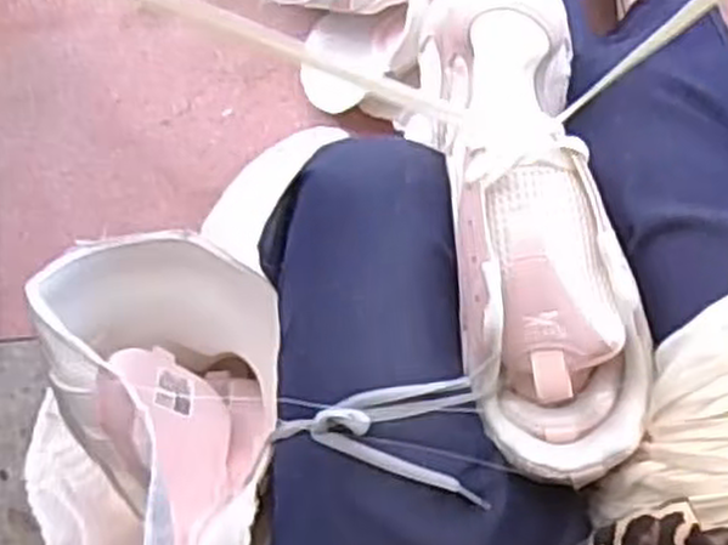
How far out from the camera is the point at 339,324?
0.445 meters

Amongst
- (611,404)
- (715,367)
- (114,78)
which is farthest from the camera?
(114,78)

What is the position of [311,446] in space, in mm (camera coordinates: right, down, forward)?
(-24, 80, 437)

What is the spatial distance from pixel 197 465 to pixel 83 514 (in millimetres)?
62

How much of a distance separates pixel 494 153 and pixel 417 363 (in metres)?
0.104

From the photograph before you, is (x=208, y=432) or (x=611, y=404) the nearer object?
(x=611, y=404)

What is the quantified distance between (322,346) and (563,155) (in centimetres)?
14.5

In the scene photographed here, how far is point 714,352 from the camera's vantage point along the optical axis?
39.8cm

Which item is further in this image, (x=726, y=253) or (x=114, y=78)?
(x=114, y=78)

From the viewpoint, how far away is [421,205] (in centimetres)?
45.2

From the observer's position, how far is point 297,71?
3.073 feet

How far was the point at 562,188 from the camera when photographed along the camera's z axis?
0.416 meters

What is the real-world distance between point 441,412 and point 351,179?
0.406 ft

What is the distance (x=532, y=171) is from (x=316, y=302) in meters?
0.123

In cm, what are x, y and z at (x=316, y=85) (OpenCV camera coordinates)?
(-4.6, -18.7, 93.5)

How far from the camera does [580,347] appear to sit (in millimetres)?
413

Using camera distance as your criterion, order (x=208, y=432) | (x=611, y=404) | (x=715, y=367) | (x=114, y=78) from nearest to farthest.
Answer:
(x=715, y=367) < (x=611, y=404) < (x=208, y=432) < (x=114, y=78)

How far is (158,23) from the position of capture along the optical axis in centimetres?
95.8

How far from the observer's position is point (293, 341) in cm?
46.7

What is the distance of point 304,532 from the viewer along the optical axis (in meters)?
0.432

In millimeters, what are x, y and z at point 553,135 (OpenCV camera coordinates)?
(89, -64, 428)

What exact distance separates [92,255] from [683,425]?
313 millimetres

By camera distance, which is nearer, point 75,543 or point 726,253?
point 726,253
